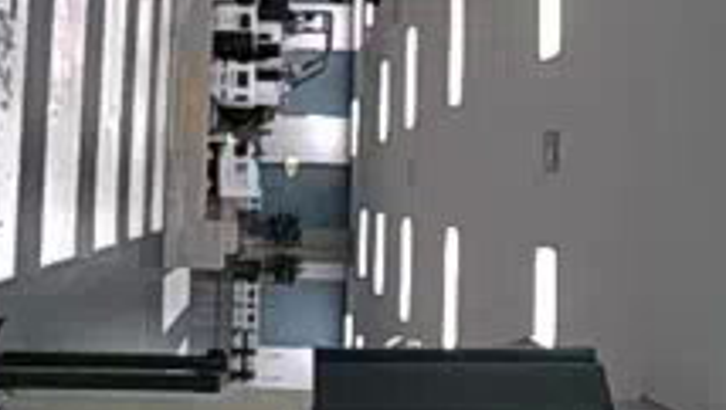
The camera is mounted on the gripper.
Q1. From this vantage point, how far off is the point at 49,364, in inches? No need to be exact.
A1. The depth is 101 inches.

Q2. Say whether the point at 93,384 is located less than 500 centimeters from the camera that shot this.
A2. yes

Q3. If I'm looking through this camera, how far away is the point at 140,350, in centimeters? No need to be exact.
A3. About 539 centimeters.

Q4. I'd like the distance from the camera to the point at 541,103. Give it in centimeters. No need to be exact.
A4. I'd estimate 455 centimeters.

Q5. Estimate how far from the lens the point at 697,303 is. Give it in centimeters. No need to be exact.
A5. About 295 centimeters.

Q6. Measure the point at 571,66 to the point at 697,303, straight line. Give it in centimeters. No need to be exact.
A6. I'd say 166 centimeters.

